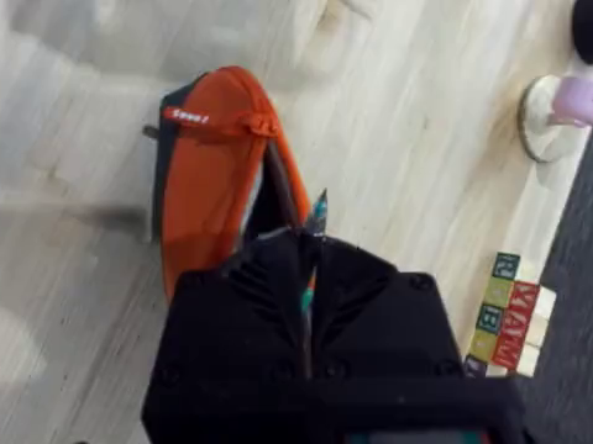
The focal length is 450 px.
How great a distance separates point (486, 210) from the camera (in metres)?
0.496

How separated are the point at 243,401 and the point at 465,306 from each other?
43.0cm

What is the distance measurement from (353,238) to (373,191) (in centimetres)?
4.8

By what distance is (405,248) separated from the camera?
442mm

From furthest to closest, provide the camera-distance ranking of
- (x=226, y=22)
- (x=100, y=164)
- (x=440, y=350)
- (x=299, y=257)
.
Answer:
(x=226, y=22) → (x=100, y=164) → (x=299, y=257) → (x=440, y=350)

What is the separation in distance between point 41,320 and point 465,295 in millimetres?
401

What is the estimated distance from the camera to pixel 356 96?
396 mm

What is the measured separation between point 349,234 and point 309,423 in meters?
0.302

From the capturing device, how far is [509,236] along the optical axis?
0.522m

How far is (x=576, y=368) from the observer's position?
2.214 metres

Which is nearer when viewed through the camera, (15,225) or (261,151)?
(261,151)

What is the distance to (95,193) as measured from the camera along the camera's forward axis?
0.300 m

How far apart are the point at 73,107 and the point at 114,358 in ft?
0.561

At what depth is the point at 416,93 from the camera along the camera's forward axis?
43.0 centimetres

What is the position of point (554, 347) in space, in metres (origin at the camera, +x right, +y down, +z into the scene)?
(1.195, 0.583, 2.084)

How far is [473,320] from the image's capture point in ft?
1.656

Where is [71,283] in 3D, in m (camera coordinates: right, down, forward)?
(-0.148, 0.040, 0.299)

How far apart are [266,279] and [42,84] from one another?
0.690 ft

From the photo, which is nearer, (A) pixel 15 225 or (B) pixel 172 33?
(A) pixel 15 225

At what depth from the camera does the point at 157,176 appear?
31.6cm

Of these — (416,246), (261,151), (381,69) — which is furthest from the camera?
(416,246)

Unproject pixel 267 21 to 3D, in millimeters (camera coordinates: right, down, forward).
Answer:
(-22, -155, 347)
